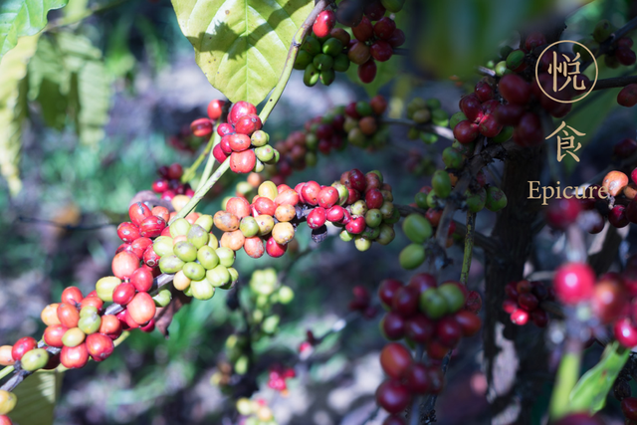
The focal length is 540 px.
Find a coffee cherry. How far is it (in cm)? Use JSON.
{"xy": [573, 283], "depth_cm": 20.1}
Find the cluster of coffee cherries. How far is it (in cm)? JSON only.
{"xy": [422, 328], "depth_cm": 22.9}
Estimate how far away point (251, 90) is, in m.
0.34
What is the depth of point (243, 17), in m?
0.33
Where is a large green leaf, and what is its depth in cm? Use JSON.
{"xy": [598, 380], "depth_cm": 22.2}
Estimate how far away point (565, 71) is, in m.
0.28
